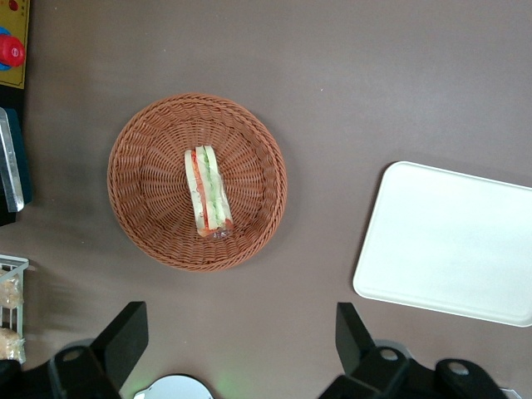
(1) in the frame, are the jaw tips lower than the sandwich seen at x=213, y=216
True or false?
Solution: true
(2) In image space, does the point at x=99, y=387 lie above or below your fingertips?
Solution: below
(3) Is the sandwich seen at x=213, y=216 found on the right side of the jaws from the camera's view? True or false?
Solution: false
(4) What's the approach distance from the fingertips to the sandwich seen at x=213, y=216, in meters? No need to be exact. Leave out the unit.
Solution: 0.31
